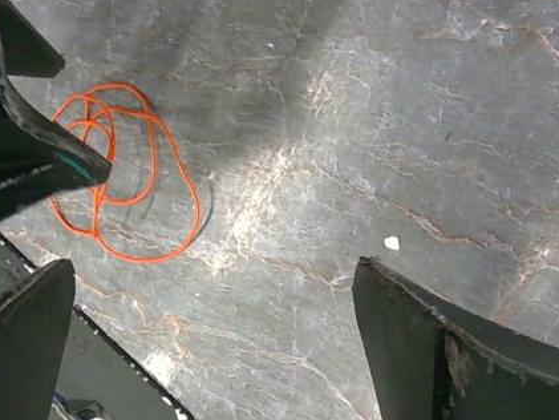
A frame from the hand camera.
estimated depth of the spot at (72, 390):
0.325 m
the spot at (436, 161) to the spot at (298, 225) straight line:
0.071 m
distance between the spot at (72, 390) and the spot at (219, 331):
0.121 m
the spot at (557, 190)/the spot at (279, 416) closer to camera:
the spot at (557, 190)
the spot at (104, 282) depth value:
0.309 m
the spot at (219, 331) observed depth:
0.284 m
range the spot at (104, 282) to the spot at (279, 416):
0.130 m
